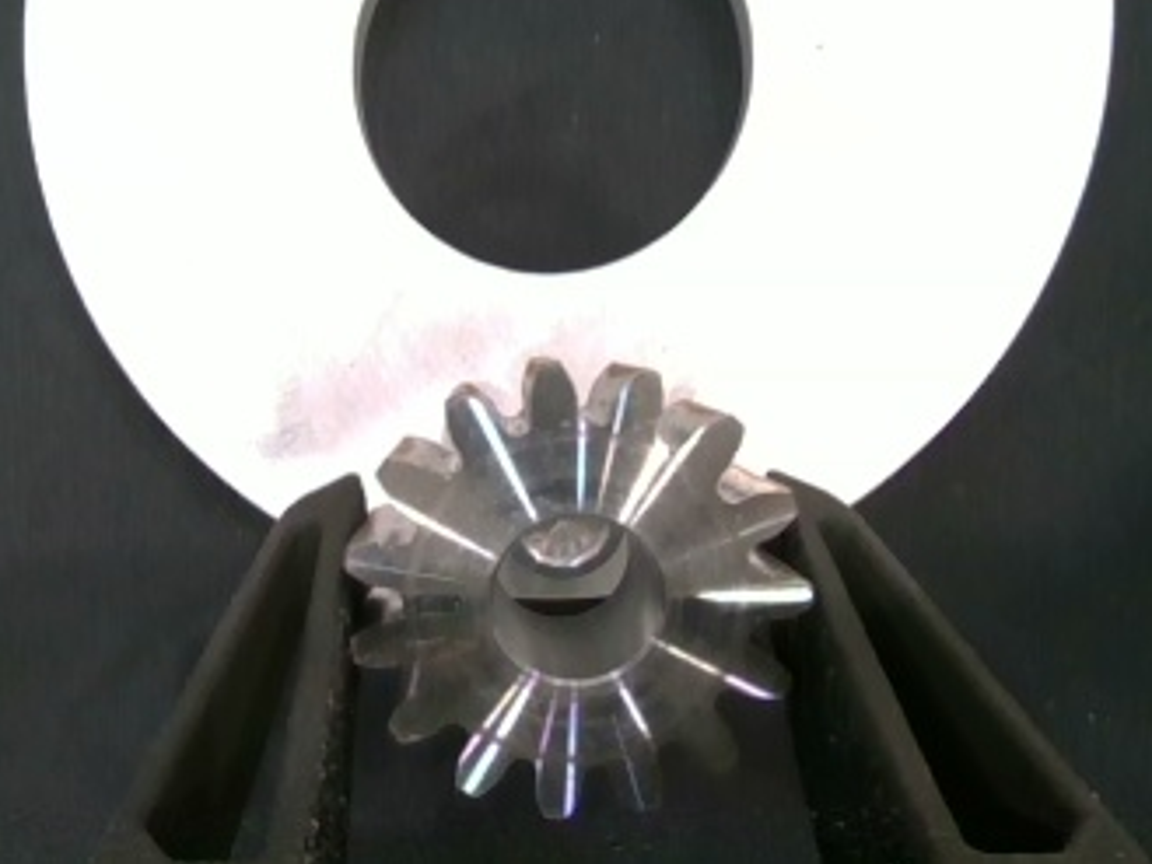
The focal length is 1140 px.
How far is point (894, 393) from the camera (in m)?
0.144
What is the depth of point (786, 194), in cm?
14.0
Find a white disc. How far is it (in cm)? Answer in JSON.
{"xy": [824, 306], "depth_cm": 14.2}
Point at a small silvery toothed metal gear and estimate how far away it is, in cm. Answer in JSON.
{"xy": [565, 568], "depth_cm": 10.1}
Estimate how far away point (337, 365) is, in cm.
14.9
